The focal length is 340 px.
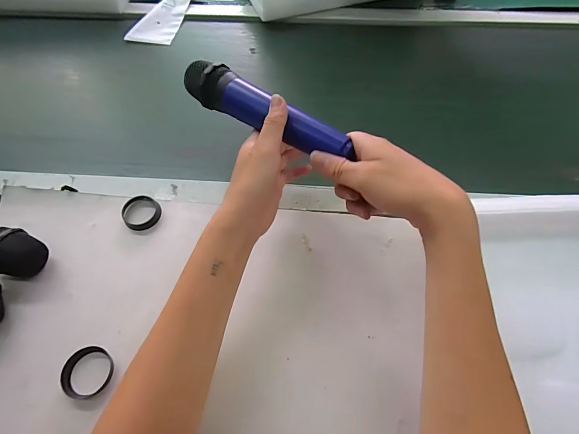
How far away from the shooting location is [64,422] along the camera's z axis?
0.30 m

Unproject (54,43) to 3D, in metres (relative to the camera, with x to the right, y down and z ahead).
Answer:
(-0.524, -0.387, 0.756)

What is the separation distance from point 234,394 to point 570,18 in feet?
2.90

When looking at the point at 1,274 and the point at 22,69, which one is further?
the point at 22,69

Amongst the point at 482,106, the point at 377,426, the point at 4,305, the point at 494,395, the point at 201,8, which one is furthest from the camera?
the point at 201,8

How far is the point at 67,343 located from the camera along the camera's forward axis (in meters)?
0.33

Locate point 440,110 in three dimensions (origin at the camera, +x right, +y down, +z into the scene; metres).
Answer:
(0.267, -0.189, 0.599)

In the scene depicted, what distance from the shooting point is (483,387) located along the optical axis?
0.752 ft

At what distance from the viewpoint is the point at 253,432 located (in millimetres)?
293

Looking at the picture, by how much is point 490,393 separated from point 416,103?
0.51 meters

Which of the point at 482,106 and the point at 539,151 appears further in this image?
the point at 482,106

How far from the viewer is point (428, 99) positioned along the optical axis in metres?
0.61

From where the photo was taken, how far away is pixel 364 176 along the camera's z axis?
276 mm

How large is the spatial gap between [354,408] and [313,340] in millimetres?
68

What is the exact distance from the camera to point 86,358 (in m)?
0.32

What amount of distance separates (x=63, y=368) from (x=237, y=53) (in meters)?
0.54

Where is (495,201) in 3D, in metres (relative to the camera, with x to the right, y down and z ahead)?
(0.223, -0.017, 0.367)

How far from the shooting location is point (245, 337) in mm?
323

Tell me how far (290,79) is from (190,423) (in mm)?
549

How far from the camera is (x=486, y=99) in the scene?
574 millimetres

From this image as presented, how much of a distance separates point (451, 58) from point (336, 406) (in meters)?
0.59

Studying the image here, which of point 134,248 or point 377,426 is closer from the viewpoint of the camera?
point 377,426

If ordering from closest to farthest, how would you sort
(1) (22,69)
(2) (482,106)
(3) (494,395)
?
(3) (494,395) < (2) (482,106) < (1) (22,69)
